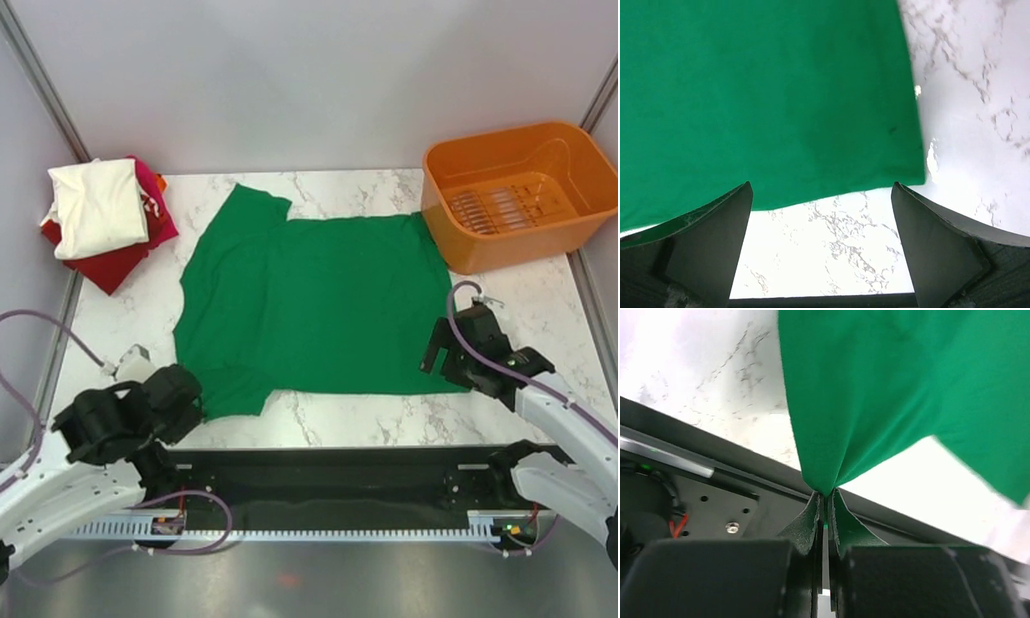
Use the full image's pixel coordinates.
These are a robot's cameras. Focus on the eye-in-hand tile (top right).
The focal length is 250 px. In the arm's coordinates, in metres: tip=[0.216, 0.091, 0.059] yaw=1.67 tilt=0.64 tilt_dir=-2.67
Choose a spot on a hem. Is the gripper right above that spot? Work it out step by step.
Hem: pixel (831, 195)
Going straight down, the gripper lands at: (836, 165)
Gap right in the image: about -0.005 m
Gap up in the image: about -0.028 m
Image right, in the arm's axes = (cos(yaw), sin(yaw)) = (cos(1.67), sin(1.67)) = (-0.099, 0.995)
Image up, in the arm's axes = (-sin(yaw), cos(yaw)) = (-0.995, -0.099)
Move = gap right * image right + gap up * image up = -0.005 * (-0.099, 0.995) + (-0.028) * (-0.995, -0.099) = (0.028, -0.002) m
Goal = tip + move = (0.216, 0.091) + (0.028, -0.002) = (0.244, 0.089) m
Length of the move = sqrt(0.028^2 + (-0.002)^2) = 0.028 m
Lined up (within 0.02 m)? 0.028 >= 0.02, so no
